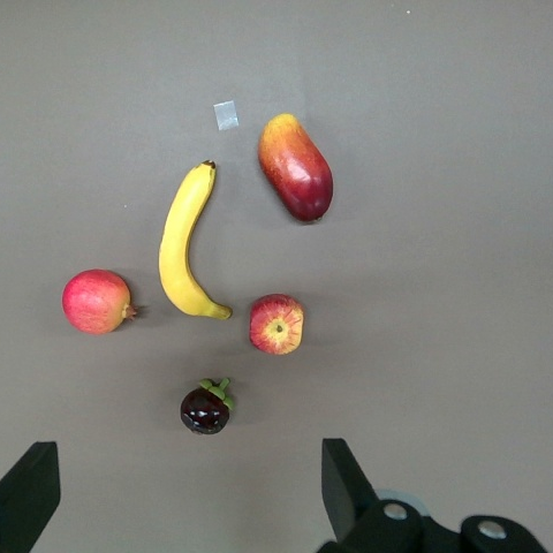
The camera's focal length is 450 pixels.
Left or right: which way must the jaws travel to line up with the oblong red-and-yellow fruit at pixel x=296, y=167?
right
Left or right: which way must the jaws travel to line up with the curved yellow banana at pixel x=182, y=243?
left
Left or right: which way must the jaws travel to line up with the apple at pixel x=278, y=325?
right
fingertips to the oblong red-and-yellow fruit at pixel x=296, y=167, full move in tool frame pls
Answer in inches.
right by 4 / up by 6 / forward by 13
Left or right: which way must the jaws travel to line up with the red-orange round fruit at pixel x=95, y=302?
left
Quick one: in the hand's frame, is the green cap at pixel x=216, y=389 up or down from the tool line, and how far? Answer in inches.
down by 4
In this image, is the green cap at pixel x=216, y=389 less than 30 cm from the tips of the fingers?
No.
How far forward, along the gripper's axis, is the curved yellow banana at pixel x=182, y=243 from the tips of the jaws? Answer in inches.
14
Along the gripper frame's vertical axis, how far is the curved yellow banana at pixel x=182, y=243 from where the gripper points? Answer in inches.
up by 3
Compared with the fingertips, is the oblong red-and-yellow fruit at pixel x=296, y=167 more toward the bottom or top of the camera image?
Top.
